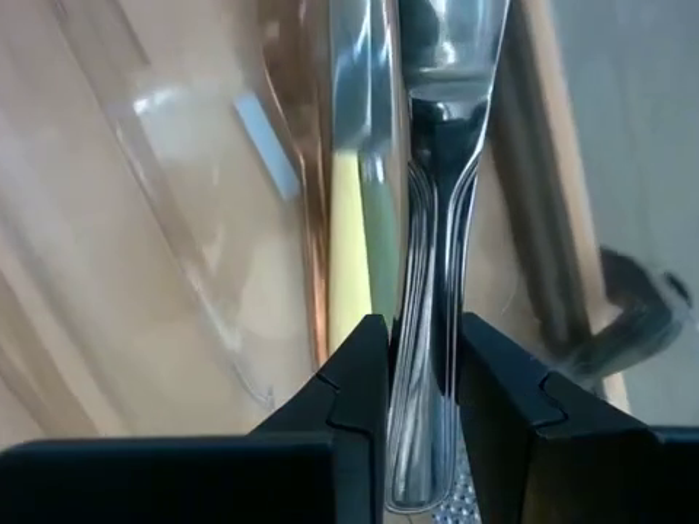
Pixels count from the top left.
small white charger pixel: not in the image
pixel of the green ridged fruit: green ridged fruit not found
